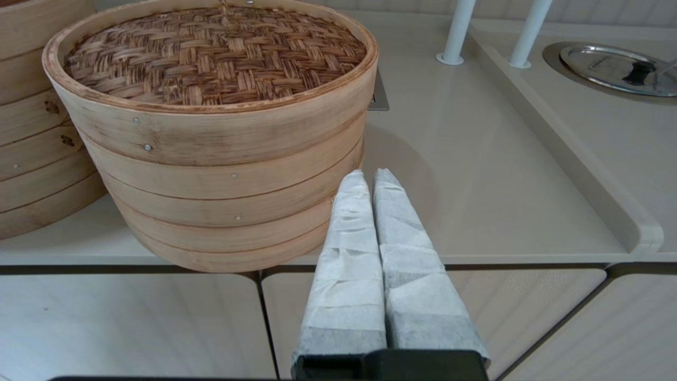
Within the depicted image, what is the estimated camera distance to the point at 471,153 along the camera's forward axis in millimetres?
511

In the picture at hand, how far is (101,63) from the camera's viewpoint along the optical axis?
0.272 m

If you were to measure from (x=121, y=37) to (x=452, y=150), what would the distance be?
0.425m

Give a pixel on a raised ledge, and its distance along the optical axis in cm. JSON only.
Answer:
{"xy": [582, 175], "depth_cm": 45.6}

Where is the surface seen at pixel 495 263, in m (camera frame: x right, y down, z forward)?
(0.179, 0.081, 0.390)

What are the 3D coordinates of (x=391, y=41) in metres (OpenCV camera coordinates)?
(0.118, -0.341, 0.777)

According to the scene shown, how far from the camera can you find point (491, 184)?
0.465 metres

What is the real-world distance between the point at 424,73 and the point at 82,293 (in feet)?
2.104

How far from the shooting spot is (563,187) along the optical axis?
18.32 inches

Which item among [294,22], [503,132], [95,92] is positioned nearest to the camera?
[95,92]

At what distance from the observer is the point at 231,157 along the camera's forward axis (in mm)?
243

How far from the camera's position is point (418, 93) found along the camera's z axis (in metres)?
0.620

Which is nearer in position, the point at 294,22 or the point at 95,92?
the point at 95,92

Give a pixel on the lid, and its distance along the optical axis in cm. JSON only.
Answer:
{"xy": [217, 52], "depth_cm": 28.2}

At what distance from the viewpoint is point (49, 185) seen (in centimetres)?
35.1

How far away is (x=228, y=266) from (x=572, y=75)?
2.533ft

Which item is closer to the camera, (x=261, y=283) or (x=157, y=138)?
(x=157, y=138)

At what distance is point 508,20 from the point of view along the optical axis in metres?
0.901

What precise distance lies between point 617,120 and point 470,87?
0.257 m
